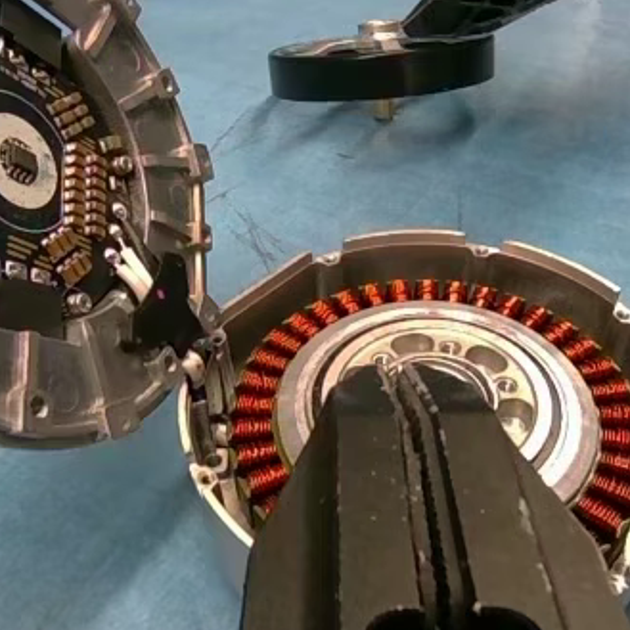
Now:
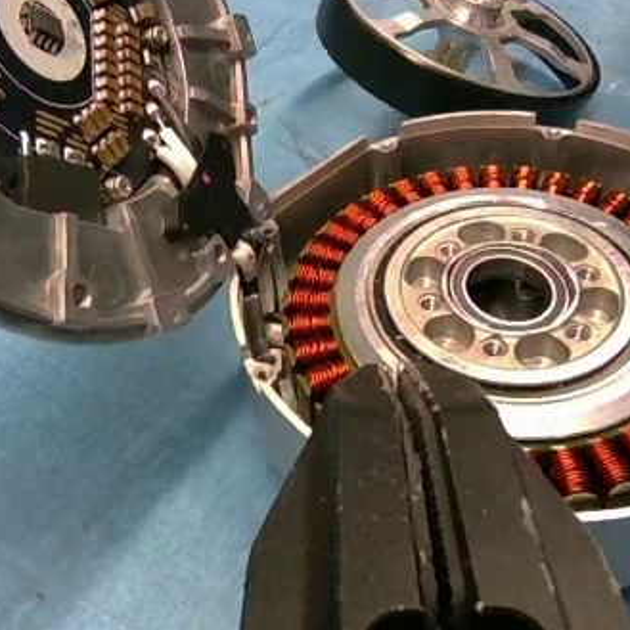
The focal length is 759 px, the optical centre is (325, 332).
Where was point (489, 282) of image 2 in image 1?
hidden
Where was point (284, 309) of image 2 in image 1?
[230, 413]
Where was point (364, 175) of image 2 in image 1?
[309, 286]
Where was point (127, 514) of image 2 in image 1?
[79, 615]
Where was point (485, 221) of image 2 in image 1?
[417, 333]
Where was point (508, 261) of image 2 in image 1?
[432, 372]
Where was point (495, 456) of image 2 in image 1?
on the gripper
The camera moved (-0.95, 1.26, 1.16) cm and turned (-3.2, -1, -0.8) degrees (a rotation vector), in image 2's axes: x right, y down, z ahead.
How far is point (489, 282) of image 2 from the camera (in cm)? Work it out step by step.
In image 1: hidden, so can't triangulate
Estimated depth ≈ 14.1 cm
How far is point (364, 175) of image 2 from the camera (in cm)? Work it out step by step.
In image 1: (309, 286)
Lens distortion: small
Without the rotation = (309, 286) rotated by (3.2, 1, 0.8) degrees = (323, 243)
Parallax in y = 243 - 175 = 68 px
Pixels from centre = 243 - 332 = -89 px
Depth = (focal length * move down - pixels from centre * move ahead) / parallax = (759 * 1.26 - (-89) * 1.16) / 68 = (956.34 - (-103.24)) / 68 = 1059.58 / 68 = 15.6 cm
